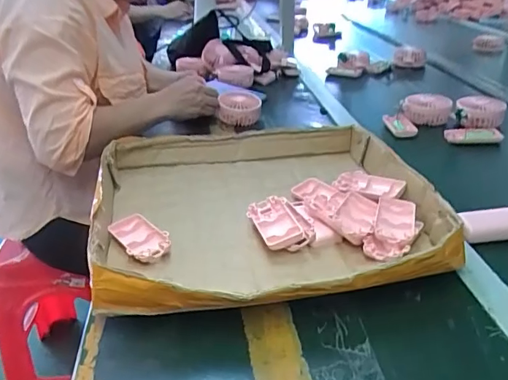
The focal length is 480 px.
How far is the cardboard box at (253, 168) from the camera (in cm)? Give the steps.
Edges: (88, 239), (459, 217)
Actual span ≈ 48.0 cm
Apparent span = √((459 − 88)² + (239 − 217)²) = 372 px
Distance from the camera = focal length × actual span ÷ apparent span = 480 × 48.0 ÷ 372 = 61.9 cm
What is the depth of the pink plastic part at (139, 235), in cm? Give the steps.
Edges: (115, 222), (165, 255)
Actual span ≈ 7.3 cm
Apparent span = √((165 − 115)² + (255 − 222)²) = 60 px
Distance from the camera = focal length × actual span ÷ apparent span = 480 × 7.3 ÷ 60 = 58.4 cm
